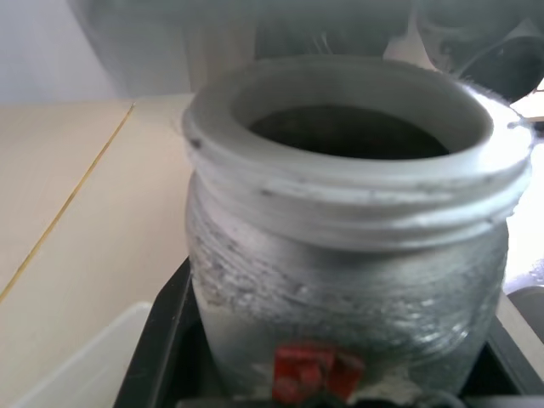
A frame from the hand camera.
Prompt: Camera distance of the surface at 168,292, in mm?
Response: 70 millimetres.

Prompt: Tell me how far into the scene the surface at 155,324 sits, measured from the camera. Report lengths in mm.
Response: 63 millimetres.

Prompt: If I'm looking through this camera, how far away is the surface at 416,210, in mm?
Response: 57 millimetres.

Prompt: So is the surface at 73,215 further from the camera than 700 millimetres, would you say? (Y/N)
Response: N.

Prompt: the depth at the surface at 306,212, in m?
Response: 0.057 metres.

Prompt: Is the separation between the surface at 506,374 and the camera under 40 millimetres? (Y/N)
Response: N.

